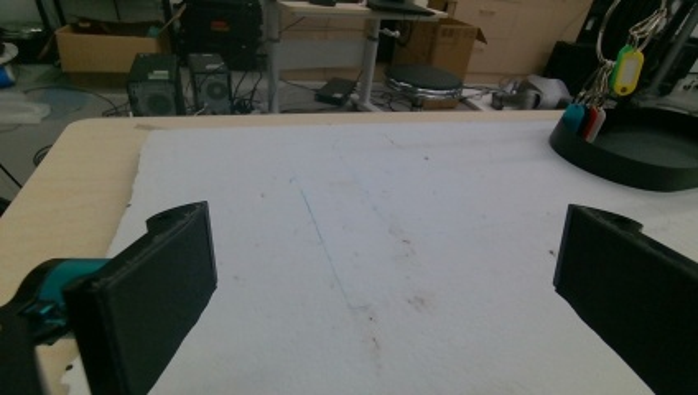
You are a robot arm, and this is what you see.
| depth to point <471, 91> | 2.7 meters. |
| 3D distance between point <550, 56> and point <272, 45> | 2.2 meters. |
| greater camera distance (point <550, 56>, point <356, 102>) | Point <550, 56>. |
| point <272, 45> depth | 1.7 meters. |
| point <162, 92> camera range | 1.3 meters. |
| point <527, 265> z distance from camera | 0.3 meters. |
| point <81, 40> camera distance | 2.0 meters. |
